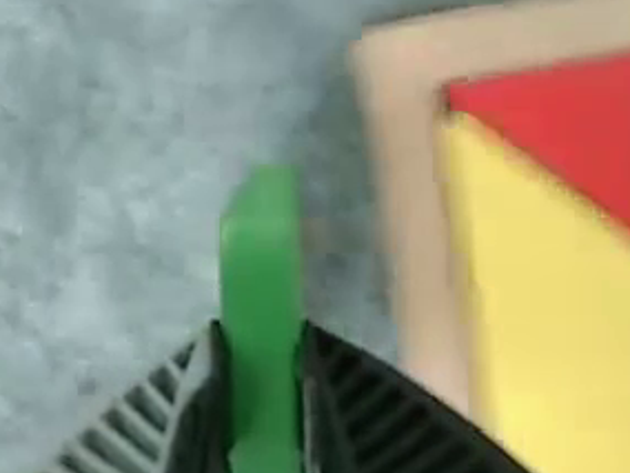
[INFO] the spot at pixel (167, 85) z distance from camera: 155 mm
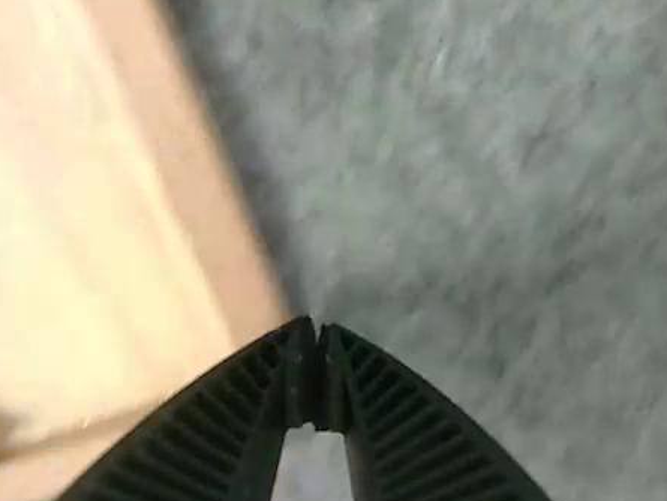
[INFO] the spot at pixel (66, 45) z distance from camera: 114 mm
